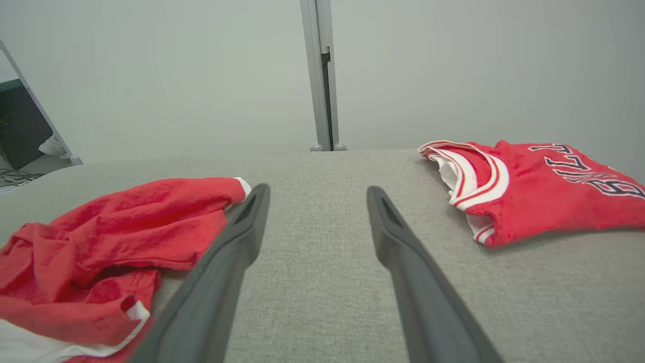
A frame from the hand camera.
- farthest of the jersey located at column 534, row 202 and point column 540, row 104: point column 540, row 104
